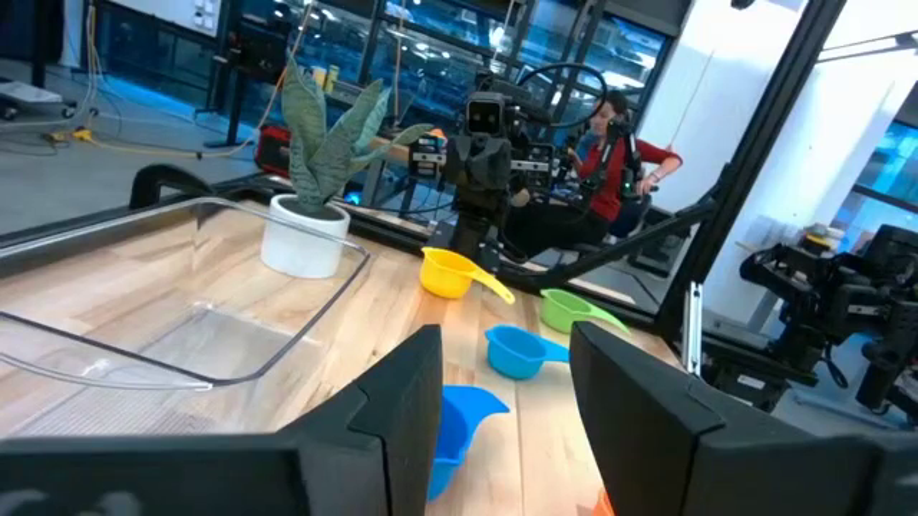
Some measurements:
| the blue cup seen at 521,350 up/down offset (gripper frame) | Down: 0.217 m |
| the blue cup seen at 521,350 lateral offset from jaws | Right: 0.054 m |
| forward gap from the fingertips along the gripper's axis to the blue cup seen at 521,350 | 0.364 m |
